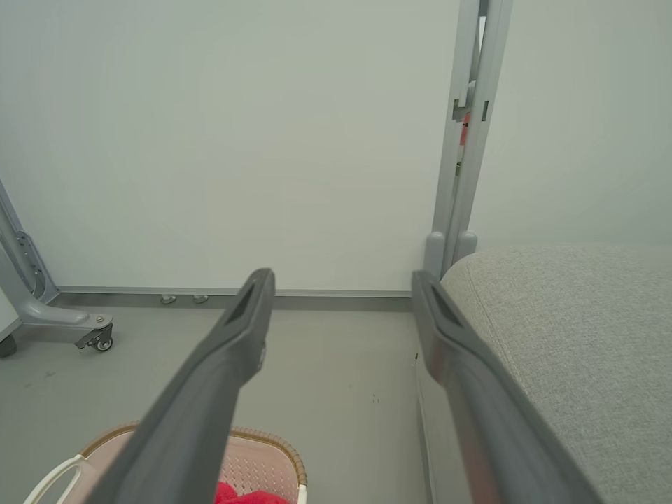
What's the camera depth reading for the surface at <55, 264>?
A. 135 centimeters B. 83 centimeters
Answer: B. 83 centimeters
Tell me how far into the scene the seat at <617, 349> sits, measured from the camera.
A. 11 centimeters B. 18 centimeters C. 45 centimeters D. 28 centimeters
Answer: D. 28 centimeters
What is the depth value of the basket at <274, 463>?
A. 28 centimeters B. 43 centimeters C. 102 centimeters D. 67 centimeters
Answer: B. 43 centimeters
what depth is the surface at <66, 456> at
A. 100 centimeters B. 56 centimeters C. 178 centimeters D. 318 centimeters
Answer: B. 56 centimeters
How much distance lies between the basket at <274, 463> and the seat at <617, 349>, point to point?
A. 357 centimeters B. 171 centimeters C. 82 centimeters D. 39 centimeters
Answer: D. 39 centimeters
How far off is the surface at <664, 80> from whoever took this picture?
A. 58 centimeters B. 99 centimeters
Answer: A. 58 centimeters
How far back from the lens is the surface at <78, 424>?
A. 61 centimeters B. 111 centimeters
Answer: A. 61 centimeters
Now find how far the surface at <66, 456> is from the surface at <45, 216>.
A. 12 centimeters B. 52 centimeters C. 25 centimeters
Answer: B. 52 centimeters
